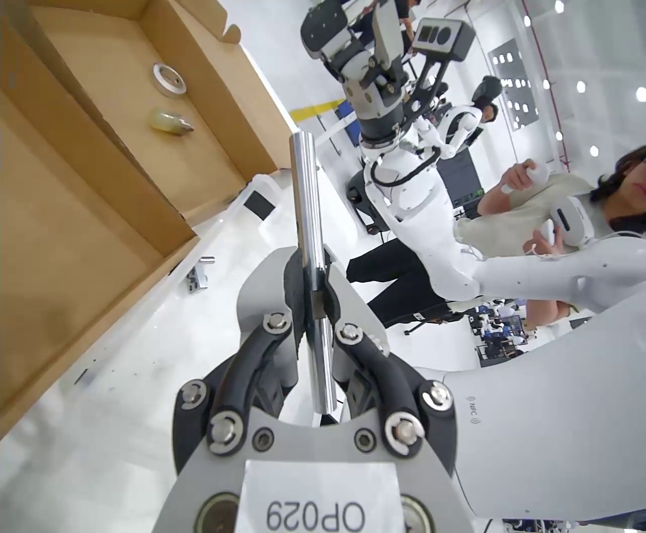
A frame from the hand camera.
For this image, is the surface at (561, 105) less than 800 centimeters away from the camera? True or false?
True.
Which of these is closer to the viewer: the surface at (185, 34) or the surface at (98, 223)?
The surface at (98, 223).
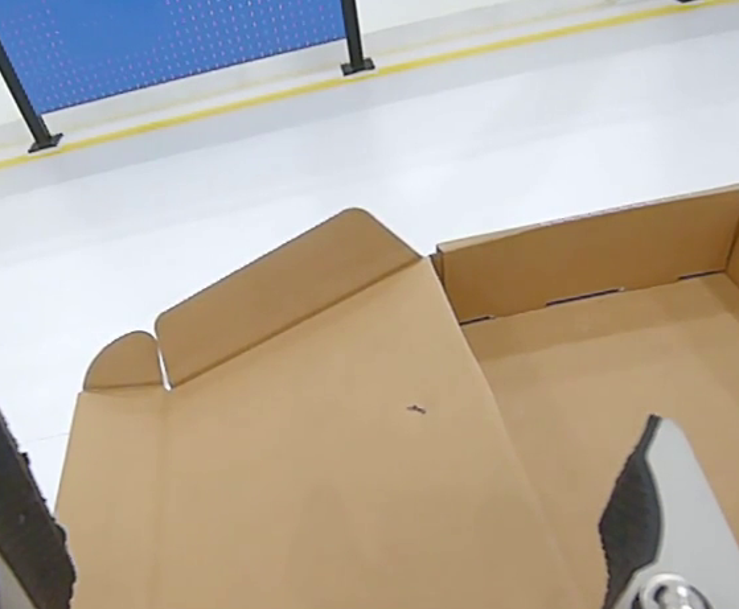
For this image, is the surface at (436, 4) less than 100 centimeters away from the camera? True or false?
False.
Which of these is closer to the viewer: the surface at (238, 54) or the surface at (295, 161)?
The surface at (295, 161).
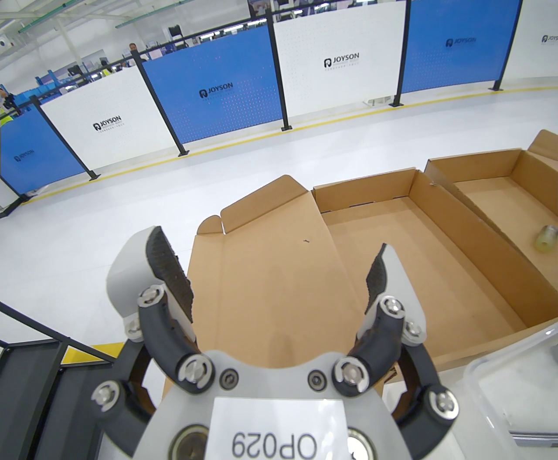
For this image, is the surface at (305, 151) less than 100 centimeters away from the camera? True or false?
False.
Which of these is closer to the viewer: the surface at (452, 181) or the surface at (221, 52)?
The surface at (452, 181).
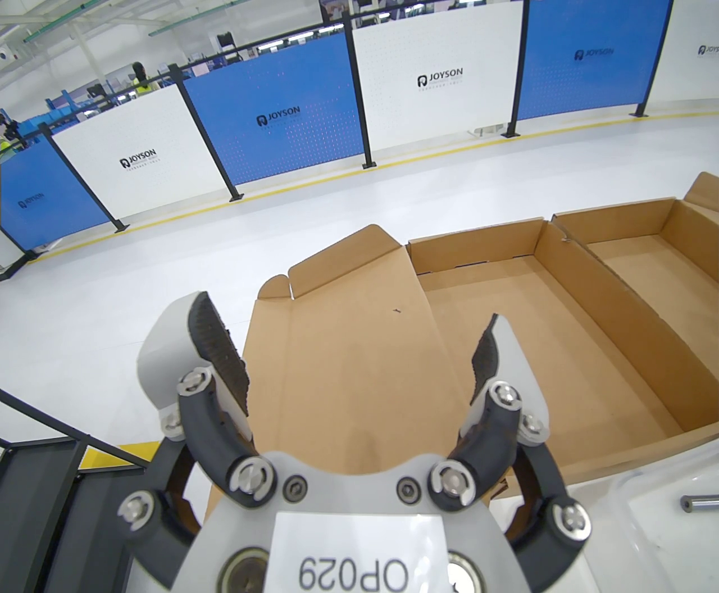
For this image, is the surface at (438, 83) less than 470 centimeters away from the camera? True or false?
True.
Which of these is closer to the viewer: the surface at (423, 105) or the surface at (377, 212)?
The surface at (377, 212).
